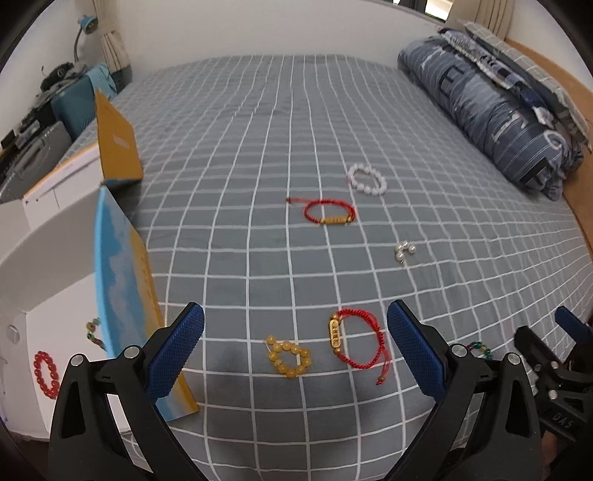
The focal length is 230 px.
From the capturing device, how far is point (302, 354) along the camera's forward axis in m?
0.211

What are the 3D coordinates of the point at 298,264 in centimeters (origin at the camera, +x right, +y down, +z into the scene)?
(0.4, 2.5, 26.9)

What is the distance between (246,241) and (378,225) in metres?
0.183

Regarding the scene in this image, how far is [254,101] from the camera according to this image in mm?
581

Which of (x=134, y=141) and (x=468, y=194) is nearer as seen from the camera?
(x=134, y=141)

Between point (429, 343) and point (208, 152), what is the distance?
46.6 cm

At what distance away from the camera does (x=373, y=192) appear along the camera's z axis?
0.346m

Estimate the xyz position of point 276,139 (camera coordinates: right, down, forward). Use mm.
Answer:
(-40, -219, 445)

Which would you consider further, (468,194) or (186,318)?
(468,194)

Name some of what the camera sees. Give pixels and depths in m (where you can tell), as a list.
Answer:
- gold tube (335,220): 0.304 m
- gold bar charm (335,333): 0.221 m
- white bead bracelet (367,180)
- red bead bracelet (46,373)
- yellow bead bracelet (289,360)

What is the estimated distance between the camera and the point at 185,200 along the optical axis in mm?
323

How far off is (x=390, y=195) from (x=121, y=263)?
1.251ft

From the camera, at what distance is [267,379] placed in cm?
19.5

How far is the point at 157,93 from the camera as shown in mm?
650

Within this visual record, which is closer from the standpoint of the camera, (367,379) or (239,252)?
(367,379)

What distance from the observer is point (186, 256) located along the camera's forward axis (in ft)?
0.872

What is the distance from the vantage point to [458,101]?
538 millimetres

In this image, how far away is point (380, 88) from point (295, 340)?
924mm
